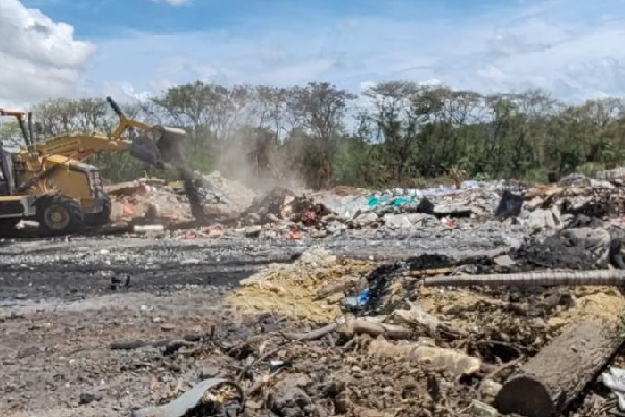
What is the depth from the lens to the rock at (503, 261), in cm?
901.6
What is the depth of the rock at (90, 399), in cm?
593.4
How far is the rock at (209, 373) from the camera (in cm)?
619.5
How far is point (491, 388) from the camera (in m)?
5.20
